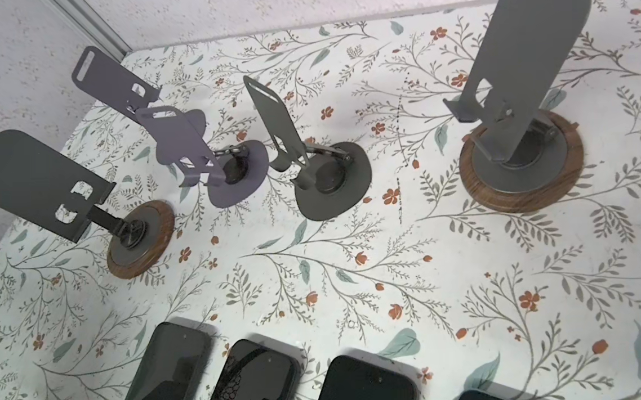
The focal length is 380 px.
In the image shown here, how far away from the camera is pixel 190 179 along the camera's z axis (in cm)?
42.1

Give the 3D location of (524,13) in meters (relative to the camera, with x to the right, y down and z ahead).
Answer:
(0.121, -0.102, 0.216)

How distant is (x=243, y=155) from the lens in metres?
0.457

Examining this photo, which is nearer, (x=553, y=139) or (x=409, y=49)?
(x=553, y=139)

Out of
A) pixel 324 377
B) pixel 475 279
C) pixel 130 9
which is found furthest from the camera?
pixel 130 9

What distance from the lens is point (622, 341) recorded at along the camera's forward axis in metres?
0.203

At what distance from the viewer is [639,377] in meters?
0.191

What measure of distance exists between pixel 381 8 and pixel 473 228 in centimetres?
34.2

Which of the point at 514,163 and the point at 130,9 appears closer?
the point at 514,163

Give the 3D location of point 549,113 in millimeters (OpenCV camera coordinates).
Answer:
(190, -67, 296)

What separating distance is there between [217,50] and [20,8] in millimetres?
353

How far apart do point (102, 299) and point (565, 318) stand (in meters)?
0.467

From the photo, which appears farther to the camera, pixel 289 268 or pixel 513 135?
pixel 289 268

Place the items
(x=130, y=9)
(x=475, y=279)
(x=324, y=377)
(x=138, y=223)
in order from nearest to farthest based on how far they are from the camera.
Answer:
(x=475, y=279) → (x=324, y=377) → (x=138, y=223) → (x=130, y=9)

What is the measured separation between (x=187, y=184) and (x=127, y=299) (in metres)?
0.138

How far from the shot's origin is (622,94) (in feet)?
0.915

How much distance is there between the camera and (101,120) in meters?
0.688

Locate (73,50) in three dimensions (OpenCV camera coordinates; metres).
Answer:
(-0.445, -0.252, 0.783)

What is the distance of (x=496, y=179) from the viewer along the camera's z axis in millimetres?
285

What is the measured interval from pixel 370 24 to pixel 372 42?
0.110 ft

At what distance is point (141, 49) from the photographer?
0.816 meters

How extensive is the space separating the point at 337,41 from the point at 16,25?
567mm

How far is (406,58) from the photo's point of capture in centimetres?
41.7
